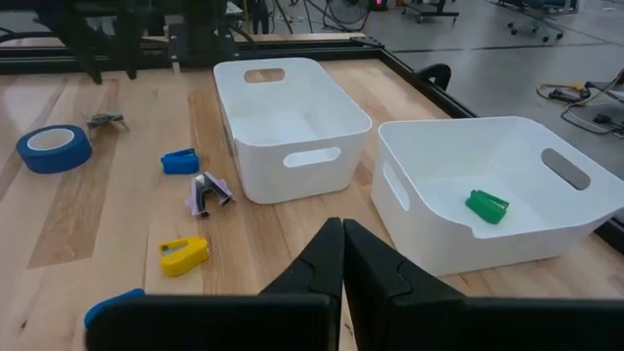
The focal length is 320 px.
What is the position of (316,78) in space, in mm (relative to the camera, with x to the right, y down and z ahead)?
(4, -137, 436)

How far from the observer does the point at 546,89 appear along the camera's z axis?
2.900 metres

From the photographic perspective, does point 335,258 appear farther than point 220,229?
No

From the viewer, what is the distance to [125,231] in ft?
0.968

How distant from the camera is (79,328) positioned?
0.228 metres

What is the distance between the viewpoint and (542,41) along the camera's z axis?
4044mm

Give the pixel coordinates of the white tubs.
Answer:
(292, 136)

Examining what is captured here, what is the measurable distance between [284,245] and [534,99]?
10.466 feet

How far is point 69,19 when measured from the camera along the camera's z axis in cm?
32.3

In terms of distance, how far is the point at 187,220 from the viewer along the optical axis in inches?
12.23

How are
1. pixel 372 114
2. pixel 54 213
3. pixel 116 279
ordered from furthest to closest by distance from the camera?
pixel 372 114
pixel 54 213
pixel 116 279

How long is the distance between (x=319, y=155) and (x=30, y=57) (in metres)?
0.543

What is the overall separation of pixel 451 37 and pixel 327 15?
1609 millimetres

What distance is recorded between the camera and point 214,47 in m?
0.581

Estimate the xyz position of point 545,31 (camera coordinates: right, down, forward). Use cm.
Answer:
(313.3, -198.6, 426.5)

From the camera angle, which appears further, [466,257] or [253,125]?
[253,125]

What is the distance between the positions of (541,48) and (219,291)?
490.7cm

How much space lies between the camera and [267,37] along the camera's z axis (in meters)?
0.738
